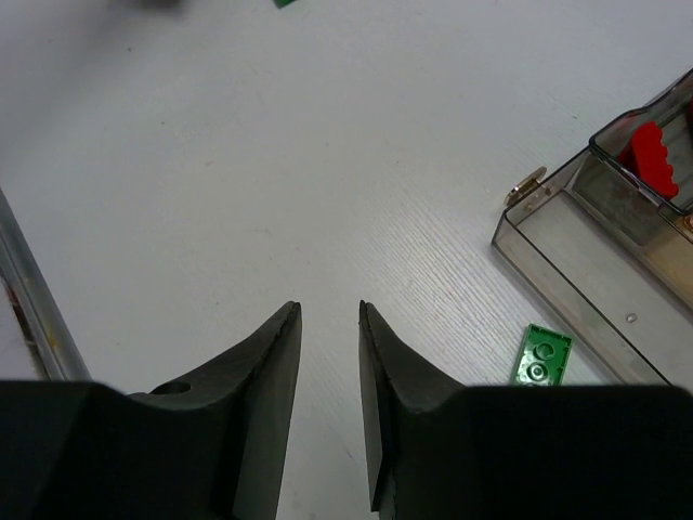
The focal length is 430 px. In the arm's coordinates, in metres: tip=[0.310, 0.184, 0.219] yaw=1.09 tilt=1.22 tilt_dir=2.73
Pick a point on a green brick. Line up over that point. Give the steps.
Green brick: pixel (543, 360)
Where the gripper would land: (381, 368)
Offset right in the image ~ 0.122 m
Offset up in the image ~ 0.004 m
Image right, in the arm's axes = (cos(yaw), sin(yaw)) = (cos(1.09), sin(1.09)) = (0.462, 0.887)
Image up, in the arm's axes = (-sin(yaw), cos(yaw)) = (-0.887, 0.462)
Move = offset right * image right + offset up * image up = 0.122 * (0.462, 0.887) + 0.004 * (-0.887, 0.462) = (0.053, 0.110) m
New position = tip + move = (0.310, 0.184) + (0.053, 0.110) = (0.363, 0.294) m
Distance to move = sqrt(0.053**2 + 0.110**2) = 0.122 m
Already lined up (within 0.02 m)? 0.122 >= 0.02, so no
